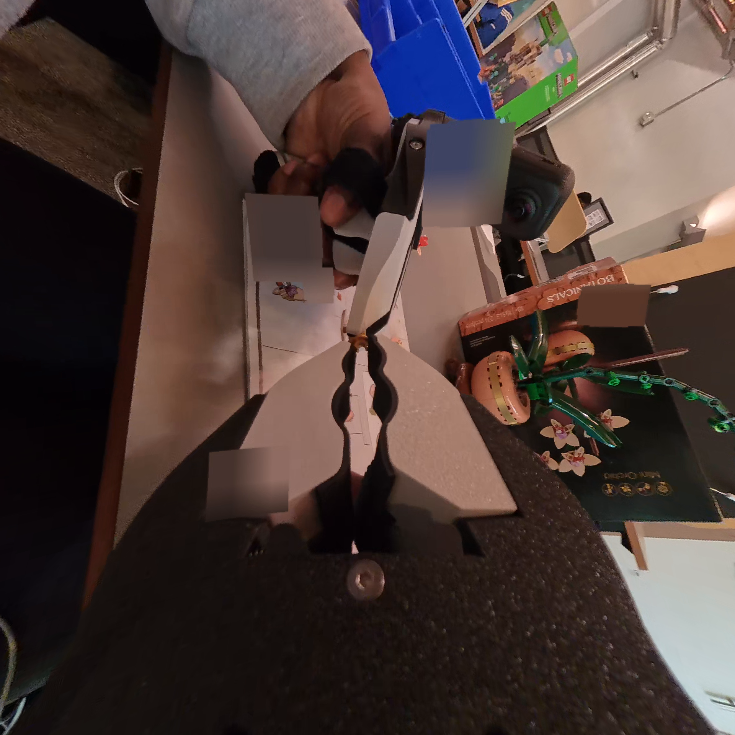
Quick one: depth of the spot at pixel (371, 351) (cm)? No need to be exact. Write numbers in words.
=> twelve centimetres
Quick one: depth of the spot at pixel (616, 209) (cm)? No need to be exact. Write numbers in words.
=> four hundred six centimetres
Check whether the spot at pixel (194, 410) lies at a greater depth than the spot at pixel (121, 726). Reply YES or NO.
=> YES
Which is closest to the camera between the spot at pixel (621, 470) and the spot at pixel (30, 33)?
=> the spot at pixel (621, 470)
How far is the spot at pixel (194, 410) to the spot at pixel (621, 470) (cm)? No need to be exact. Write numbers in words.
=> thirty-eight centimetres
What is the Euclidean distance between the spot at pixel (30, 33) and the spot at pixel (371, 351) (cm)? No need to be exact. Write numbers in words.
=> one hundred twenty-eight centimetres
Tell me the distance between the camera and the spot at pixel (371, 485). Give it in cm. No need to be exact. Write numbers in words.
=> nineteen centimetres
